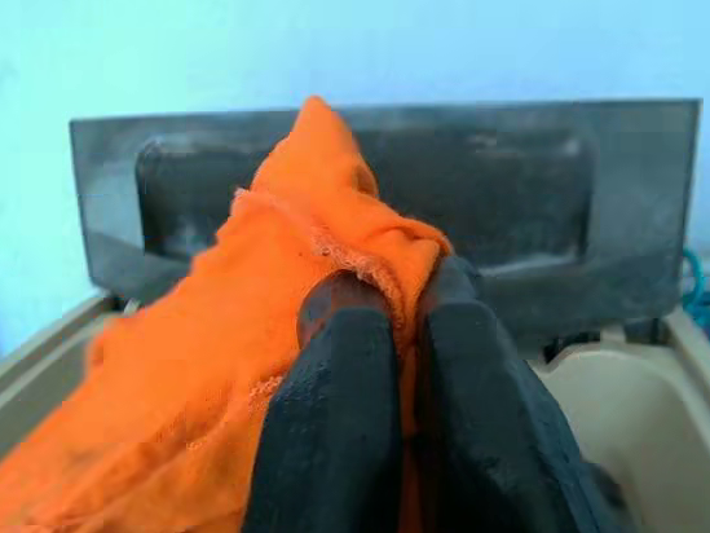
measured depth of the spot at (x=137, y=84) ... 537 millimetres
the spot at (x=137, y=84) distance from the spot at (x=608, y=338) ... 495 millimetres
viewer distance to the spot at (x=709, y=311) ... 440 millimetres
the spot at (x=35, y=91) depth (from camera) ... 552 millimetres
